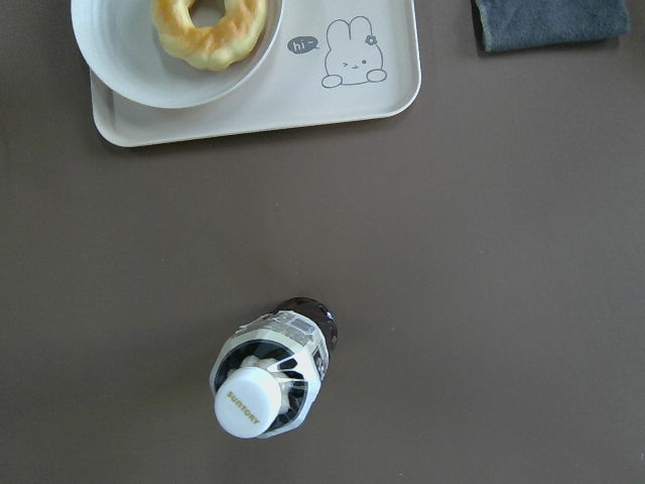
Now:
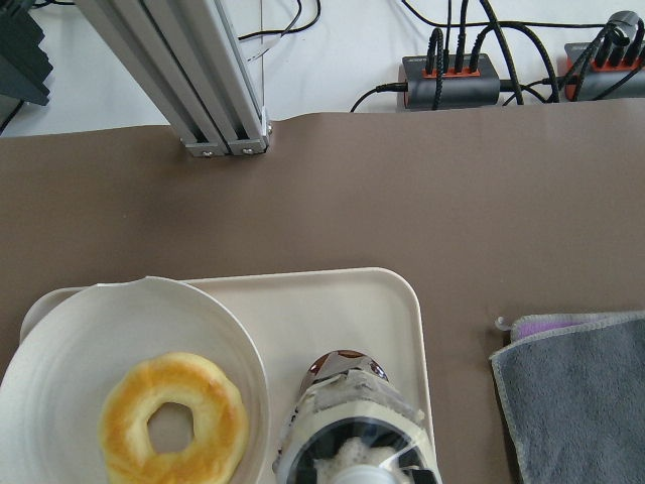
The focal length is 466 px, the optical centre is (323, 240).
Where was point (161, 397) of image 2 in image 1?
out of view
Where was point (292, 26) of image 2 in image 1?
out of view
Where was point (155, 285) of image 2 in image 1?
out of view
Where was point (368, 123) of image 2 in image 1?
out of view
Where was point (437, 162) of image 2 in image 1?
out of view
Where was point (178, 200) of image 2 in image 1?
out of view
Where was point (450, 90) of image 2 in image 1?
out of view
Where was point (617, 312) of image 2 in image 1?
out of view
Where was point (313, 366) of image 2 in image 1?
out of view
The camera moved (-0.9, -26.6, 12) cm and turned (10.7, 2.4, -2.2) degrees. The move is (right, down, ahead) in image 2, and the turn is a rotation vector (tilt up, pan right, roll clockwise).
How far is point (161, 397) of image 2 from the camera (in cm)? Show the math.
Match in image 1: out of view, so can't triangulate
Depth ≈ 32.9 cm
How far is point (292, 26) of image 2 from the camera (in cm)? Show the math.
Match in image 1: out of view, so can't triangulate
Depth ≈ 53.6 cm
